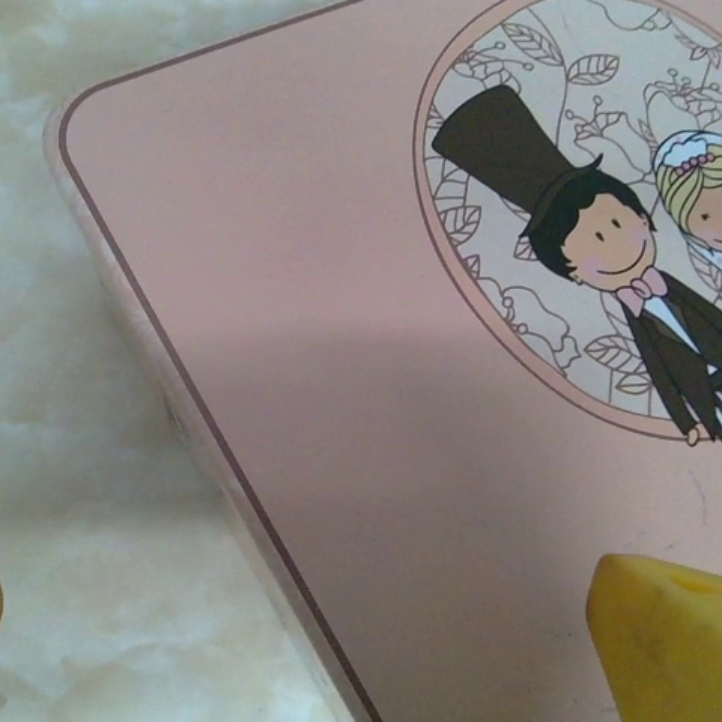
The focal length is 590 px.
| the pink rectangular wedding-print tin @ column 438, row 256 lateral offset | Right: 2.9 cm. |
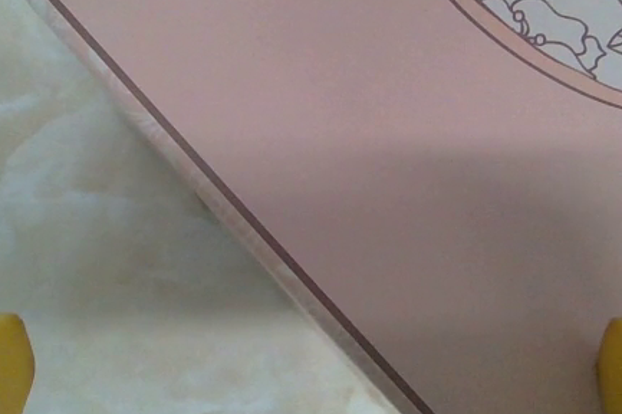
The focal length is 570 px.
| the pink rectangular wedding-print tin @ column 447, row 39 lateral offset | Right: 2.6 cm. |
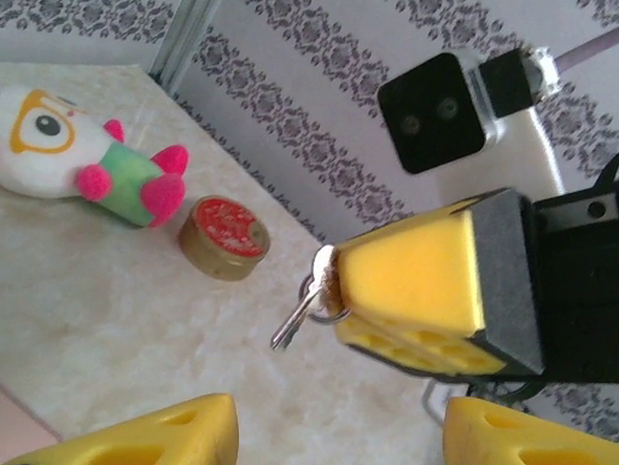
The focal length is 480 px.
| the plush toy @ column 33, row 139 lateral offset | Left: 26.5 cm. |
